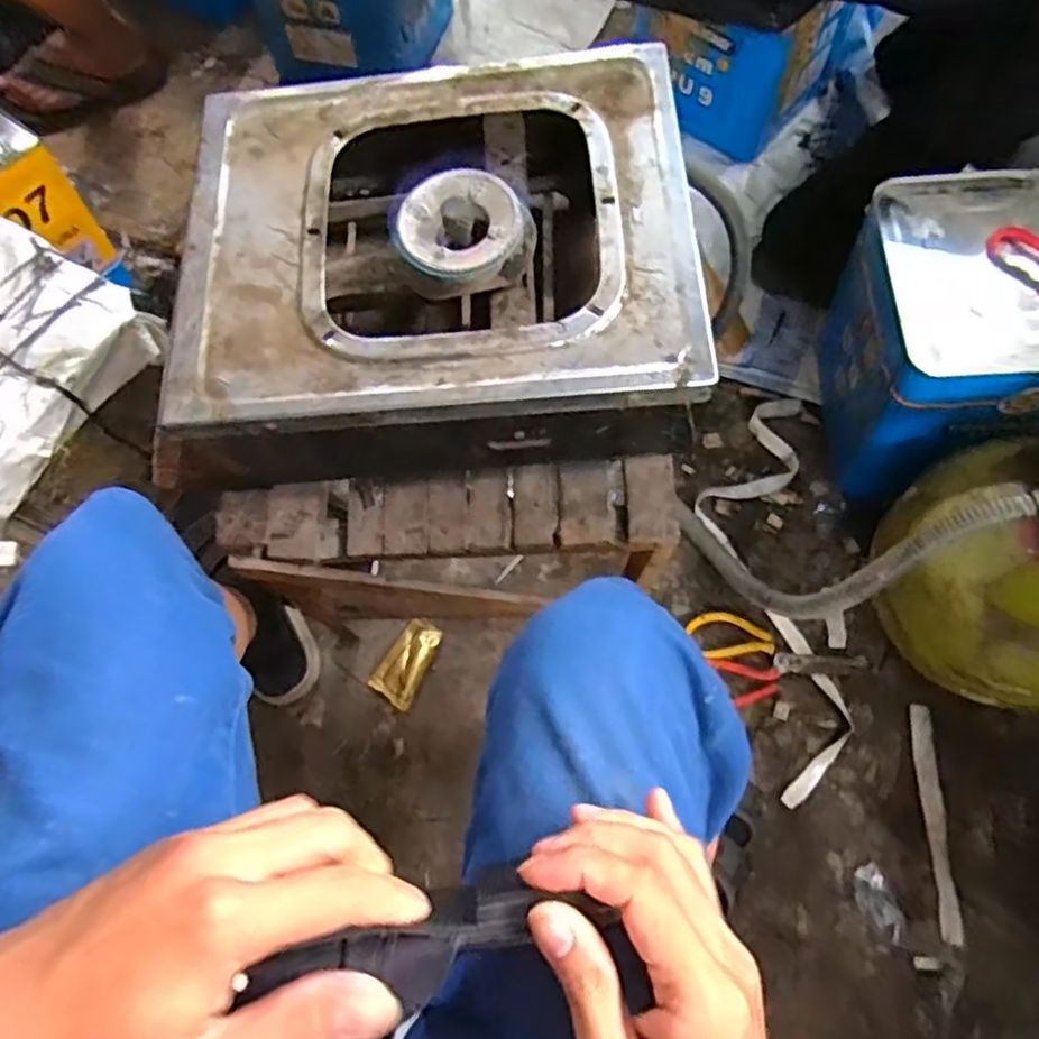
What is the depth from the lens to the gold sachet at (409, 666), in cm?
86.2
